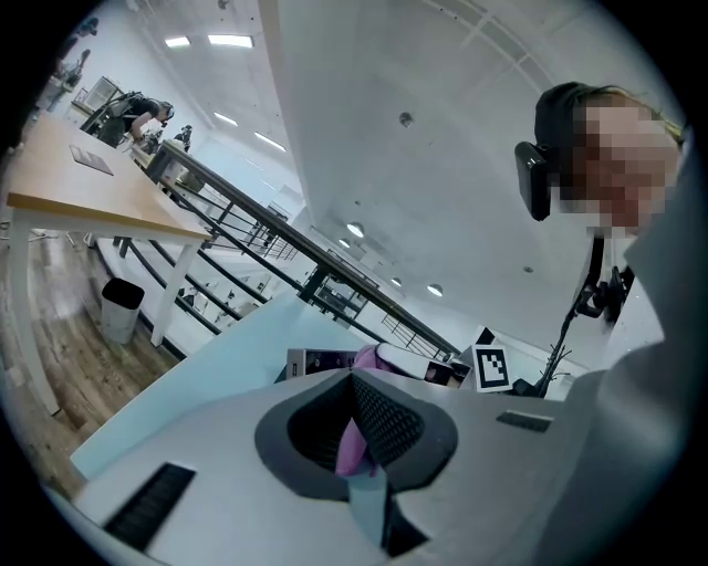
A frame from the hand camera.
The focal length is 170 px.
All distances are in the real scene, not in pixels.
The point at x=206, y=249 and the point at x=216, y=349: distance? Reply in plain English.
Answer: The real-world distance between the point at x=206, y=249 and the point at x=216, y=349 is approximately 269.1 centimeters.
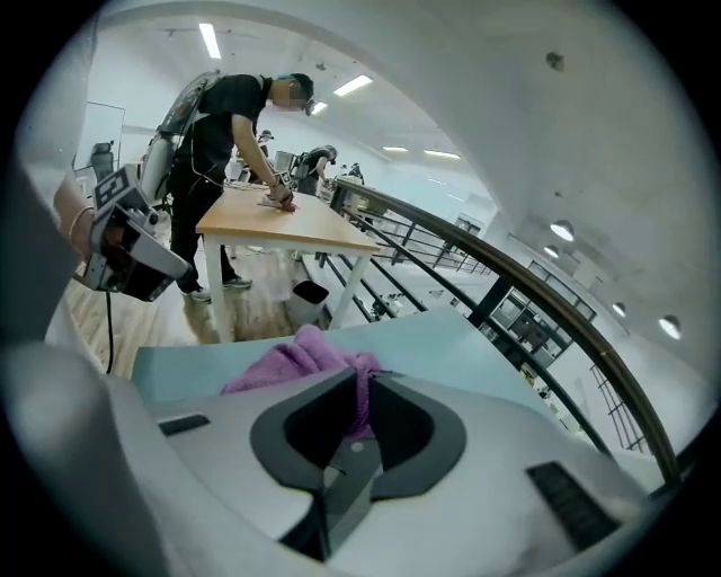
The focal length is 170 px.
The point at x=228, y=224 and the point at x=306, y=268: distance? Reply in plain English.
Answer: The real-world distance between the point at x=228, y=224 and the point at x=306, y=268 is approximately 124.8 centimeters.
